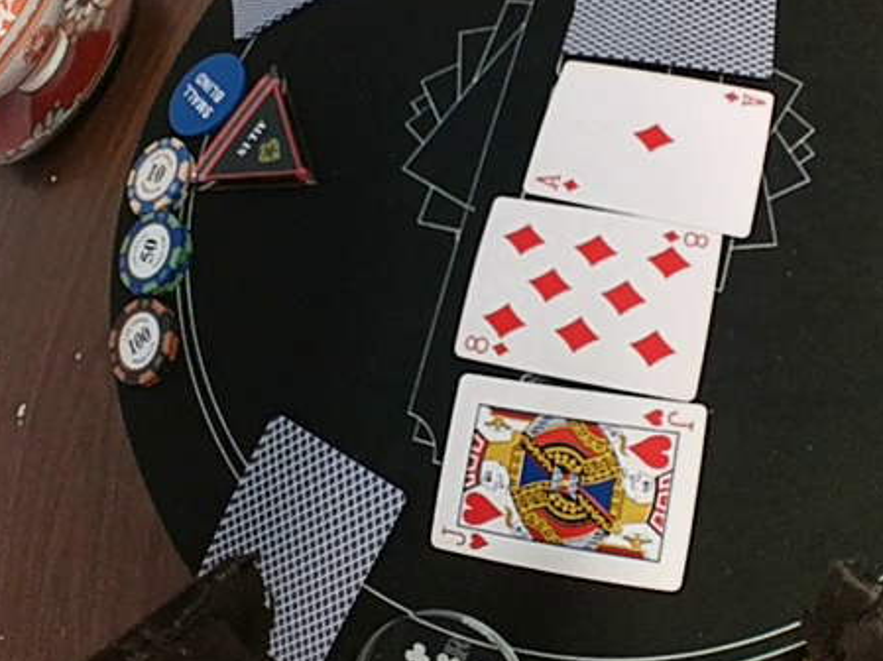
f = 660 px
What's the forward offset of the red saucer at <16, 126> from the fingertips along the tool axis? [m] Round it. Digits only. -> 0.28
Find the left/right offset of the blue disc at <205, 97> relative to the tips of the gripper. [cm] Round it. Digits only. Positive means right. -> -17
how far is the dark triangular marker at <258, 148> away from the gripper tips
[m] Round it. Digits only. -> 0.25
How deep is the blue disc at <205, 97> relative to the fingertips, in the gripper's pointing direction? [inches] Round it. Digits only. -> 10
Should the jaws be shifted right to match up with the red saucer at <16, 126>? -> No
